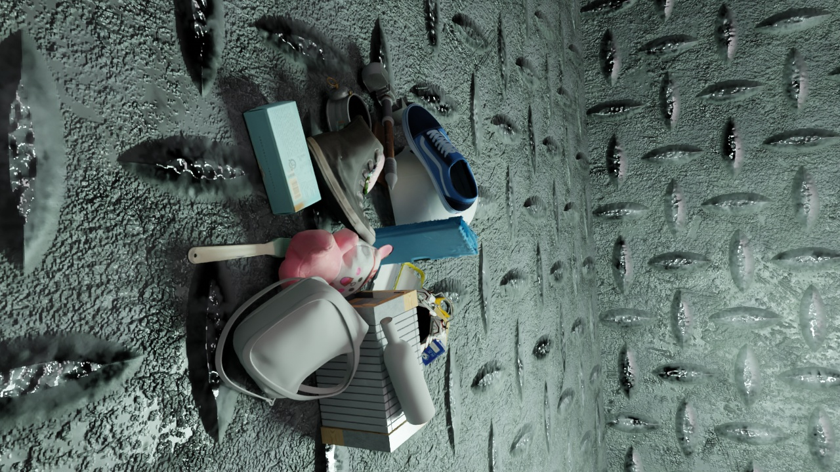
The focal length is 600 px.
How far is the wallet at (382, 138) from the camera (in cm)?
127.2
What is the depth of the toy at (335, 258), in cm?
103.4
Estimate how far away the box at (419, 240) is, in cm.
116.4
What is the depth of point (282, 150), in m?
0.951
